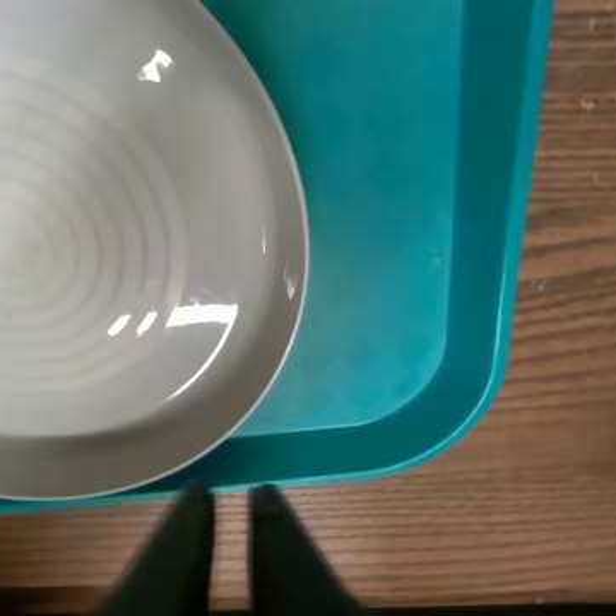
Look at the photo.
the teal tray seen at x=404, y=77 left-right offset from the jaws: Right by 2 inches
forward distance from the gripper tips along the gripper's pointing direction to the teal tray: 4 inches
